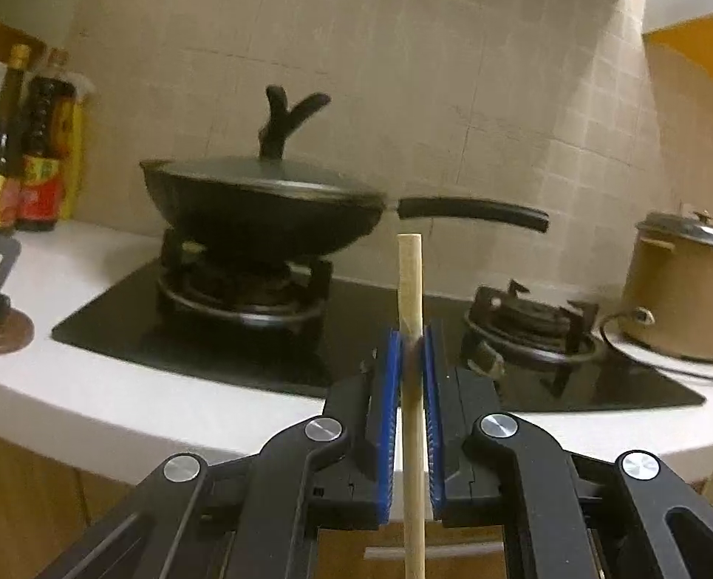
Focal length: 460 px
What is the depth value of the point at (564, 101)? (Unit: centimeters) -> 82.7 cm
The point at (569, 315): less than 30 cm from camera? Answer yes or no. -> No
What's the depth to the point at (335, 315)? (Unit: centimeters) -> 57.9 cm
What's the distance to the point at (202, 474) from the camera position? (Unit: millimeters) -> 73 mm
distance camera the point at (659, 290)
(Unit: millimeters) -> 668 mm
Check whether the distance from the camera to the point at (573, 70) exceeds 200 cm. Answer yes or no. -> No
